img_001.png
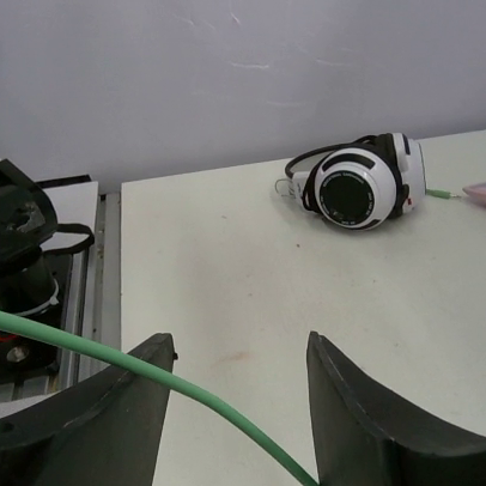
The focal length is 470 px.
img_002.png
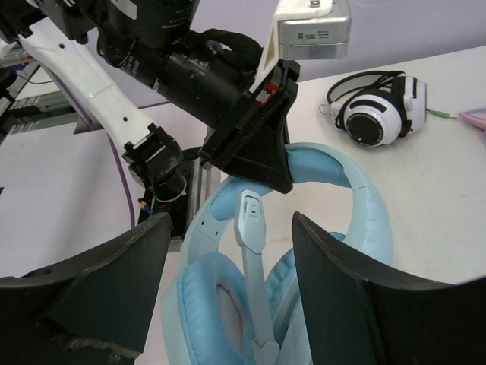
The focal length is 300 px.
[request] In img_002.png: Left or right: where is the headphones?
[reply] Right.
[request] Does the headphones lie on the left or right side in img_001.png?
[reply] Right.
